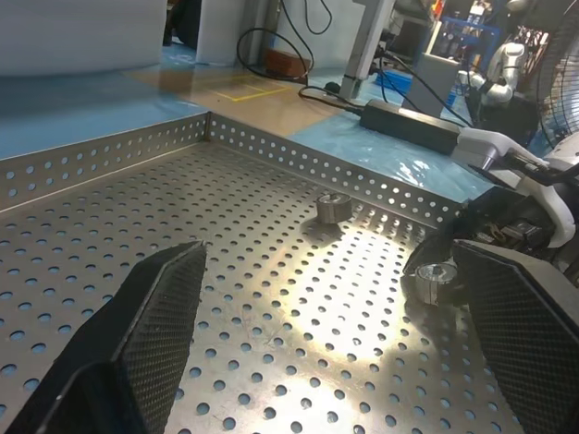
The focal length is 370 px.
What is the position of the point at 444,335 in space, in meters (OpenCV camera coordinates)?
(0.111, 0.085, 0.259)

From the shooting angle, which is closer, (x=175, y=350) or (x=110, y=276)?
(x=175, y=350)

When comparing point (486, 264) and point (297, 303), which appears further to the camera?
point (297, 303)

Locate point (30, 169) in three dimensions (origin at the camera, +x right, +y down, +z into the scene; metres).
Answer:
(-0.203, -0.037, 0.281)

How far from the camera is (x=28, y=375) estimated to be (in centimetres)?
17.3

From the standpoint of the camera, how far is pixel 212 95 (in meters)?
0.695

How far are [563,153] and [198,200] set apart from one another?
0.319 meters

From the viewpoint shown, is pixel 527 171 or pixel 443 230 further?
pixel 443 230

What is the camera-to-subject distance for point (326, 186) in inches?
17.81

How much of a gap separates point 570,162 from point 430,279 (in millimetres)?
137

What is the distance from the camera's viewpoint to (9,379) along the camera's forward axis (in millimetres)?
169

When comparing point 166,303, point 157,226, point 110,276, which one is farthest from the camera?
point 157,226

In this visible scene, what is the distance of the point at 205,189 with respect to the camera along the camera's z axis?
379 millimetres

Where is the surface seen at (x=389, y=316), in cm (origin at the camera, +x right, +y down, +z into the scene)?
(7.4, 7.3, 26.7)

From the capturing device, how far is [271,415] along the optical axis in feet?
0.596

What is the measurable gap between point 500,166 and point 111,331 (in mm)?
288

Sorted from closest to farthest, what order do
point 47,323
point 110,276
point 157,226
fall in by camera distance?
point 47,323 < point 110,276 < point 157,226

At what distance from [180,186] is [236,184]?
0.207ft

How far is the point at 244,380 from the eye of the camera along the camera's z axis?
195 millimetres

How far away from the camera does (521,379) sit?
7.2 centimetres

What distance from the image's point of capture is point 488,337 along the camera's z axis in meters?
0.084

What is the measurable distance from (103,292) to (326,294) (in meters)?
0.153
